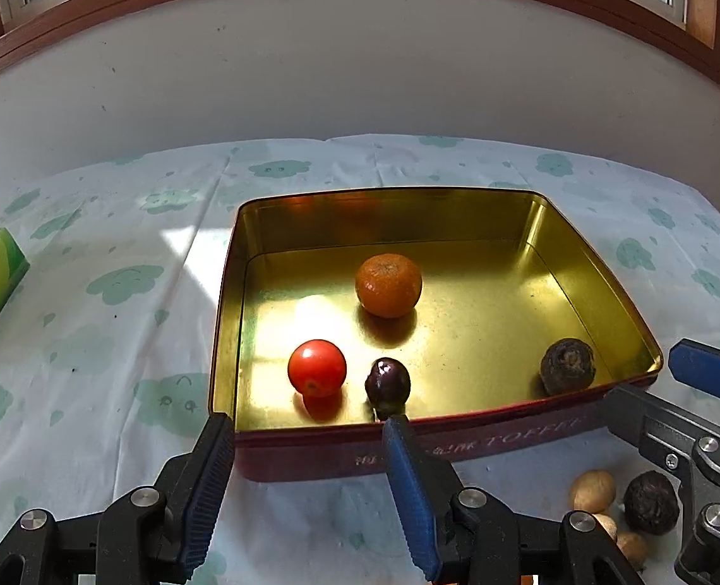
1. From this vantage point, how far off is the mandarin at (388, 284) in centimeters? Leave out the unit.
23.0
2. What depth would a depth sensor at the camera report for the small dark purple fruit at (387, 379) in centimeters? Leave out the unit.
18.8
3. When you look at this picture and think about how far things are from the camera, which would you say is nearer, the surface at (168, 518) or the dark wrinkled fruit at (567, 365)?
surface at (168, 518)
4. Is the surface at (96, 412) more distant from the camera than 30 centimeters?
no
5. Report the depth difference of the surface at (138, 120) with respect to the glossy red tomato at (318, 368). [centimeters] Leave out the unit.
34.5
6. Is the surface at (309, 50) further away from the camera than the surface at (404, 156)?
yes
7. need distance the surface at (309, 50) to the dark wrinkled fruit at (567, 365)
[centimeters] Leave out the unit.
53.0
